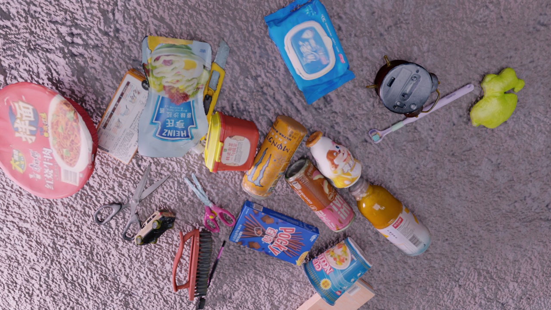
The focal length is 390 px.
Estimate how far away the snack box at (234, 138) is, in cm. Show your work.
Edges: (220, 111), (220, 171)
Actual size ≈ 10.0 cm
Apparent size = 171 - 111 = 60 px
Distance = focal length × actual size / apparent size = 390 × 10.0 / 60 = 65.0 cm
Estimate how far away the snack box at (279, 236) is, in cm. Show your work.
Edges: (236, 219), (310, 248)
Actual size ≈ 15.5 cm
Apparent size = √((310 - 236)² + (248 - 219)²) = 79 px
Distance = focal length × actual size / apparent size = 390 × 15.5 / 79 = 76.5 cm
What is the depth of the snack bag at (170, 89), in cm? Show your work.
Edges: (178, 38), (171, 157)
Actual size ≈ 19.0 cm
Apparent size = √((178 - 171)² + (157 - 38)²) = 119 px
Distance = focal length × actual size / apparent size = 390 × 19.0 / 119 = 62.3 cm
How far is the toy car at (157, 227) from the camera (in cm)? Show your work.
Edges: (136, 244), (171, 211)
Actual size ≈ 9.2 cm
Apparent size = √((171 - 136)² + (244 - 211)²) = 48 px
Distance = focal length × actual size / apparent size = 390 × 9.2 / 48 = 74.7 cm
